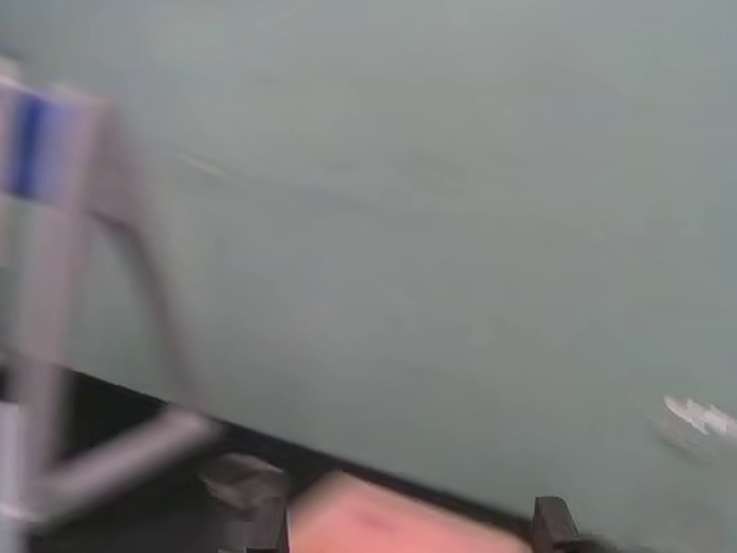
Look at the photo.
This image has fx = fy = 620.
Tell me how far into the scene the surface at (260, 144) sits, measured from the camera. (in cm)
78 centimetres.
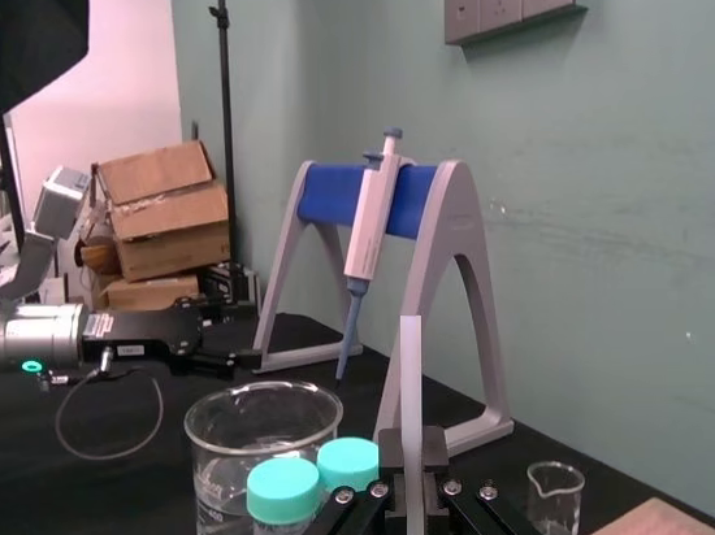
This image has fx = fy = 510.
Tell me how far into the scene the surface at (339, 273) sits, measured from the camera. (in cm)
72 centimetres.
